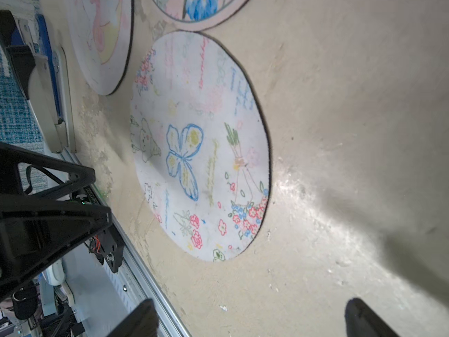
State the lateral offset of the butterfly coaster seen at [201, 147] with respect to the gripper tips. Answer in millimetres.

Roughly 41 mm to the left for the butterfly coaster seen at [201, 147].

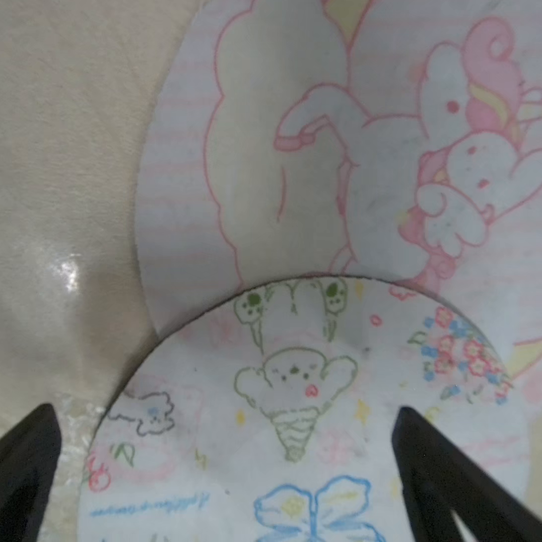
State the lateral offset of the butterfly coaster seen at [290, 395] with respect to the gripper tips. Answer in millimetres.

Roughly 17 mm to the right for the butterfly coaster seen at [290, 395].

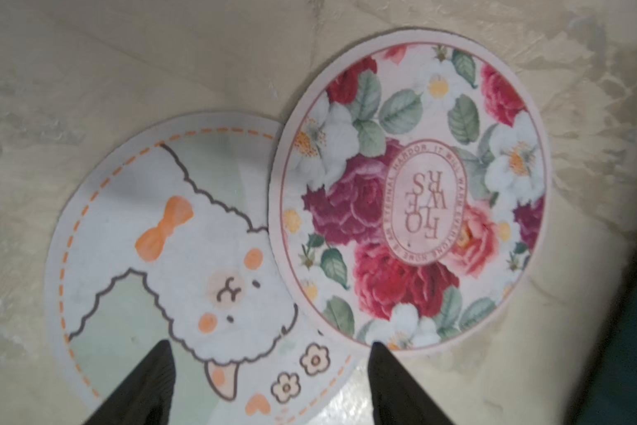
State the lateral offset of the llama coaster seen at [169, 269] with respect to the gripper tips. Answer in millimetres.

Roughly 59 mm to the left for the llama coaster seen at [169, 269].

